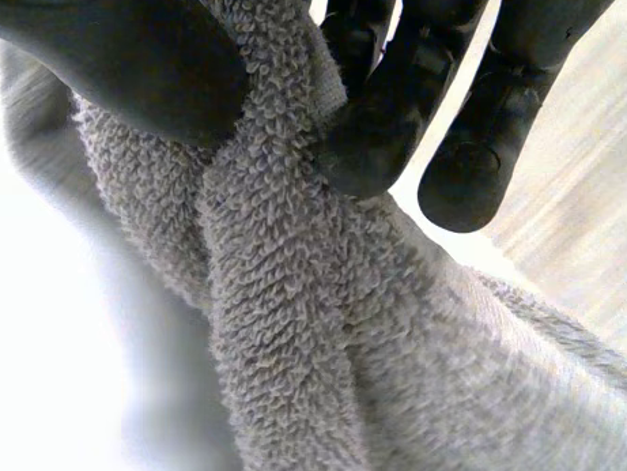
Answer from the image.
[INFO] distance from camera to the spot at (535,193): 61.1 cm
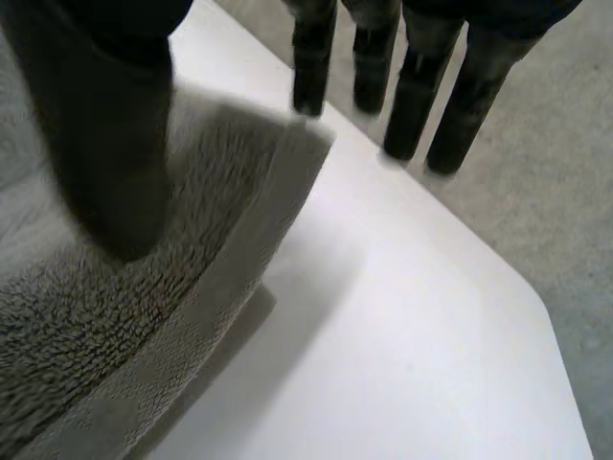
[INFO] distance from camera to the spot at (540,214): 52.9 cm
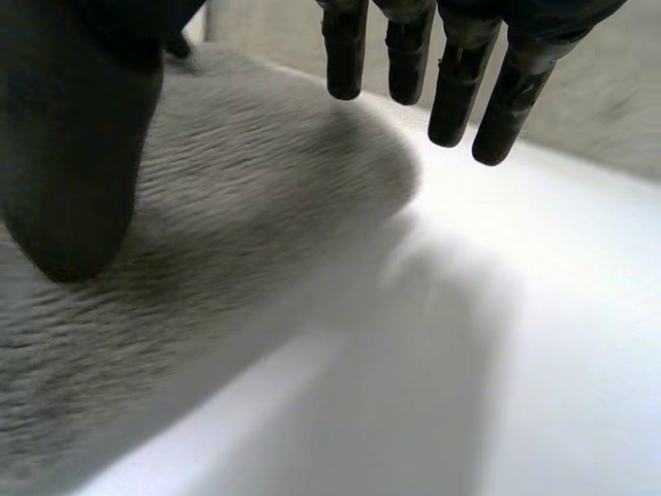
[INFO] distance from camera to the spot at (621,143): 52.5 cm
